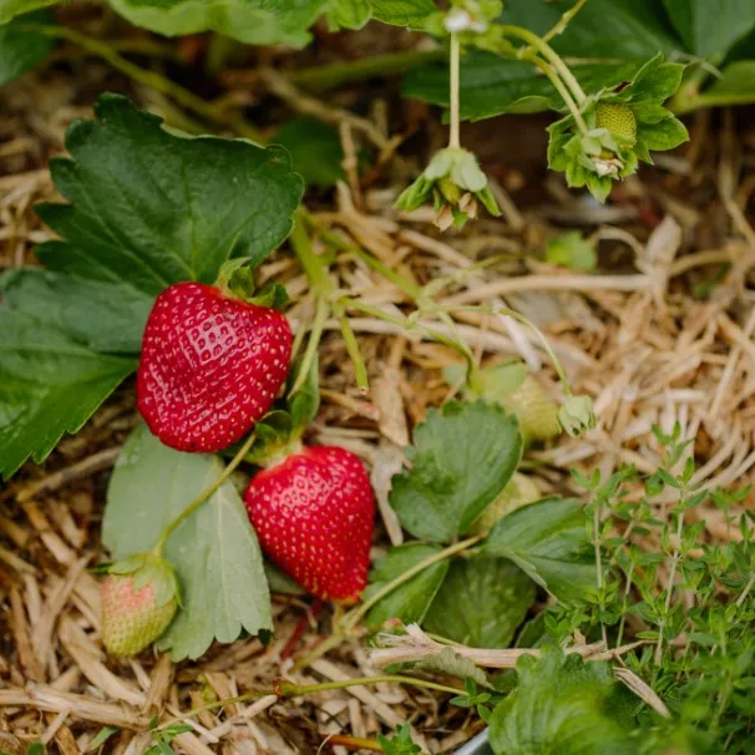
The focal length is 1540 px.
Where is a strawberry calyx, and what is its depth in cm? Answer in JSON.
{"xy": [150, 576], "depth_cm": 34.8}
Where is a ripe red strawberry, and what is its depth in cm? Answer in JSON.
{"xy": [209, 366], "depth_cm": 34.4}
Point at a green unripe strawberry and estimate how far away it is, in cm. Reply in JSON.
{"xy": [137, 603], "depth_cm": 34.7}
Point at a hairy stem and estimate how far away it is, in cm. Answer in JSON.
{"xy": [202, 496], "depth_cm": 35.6}
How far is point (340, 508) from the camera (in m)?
0.352
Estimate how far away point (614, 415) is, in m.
0.385
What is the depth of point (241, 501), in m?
0.362
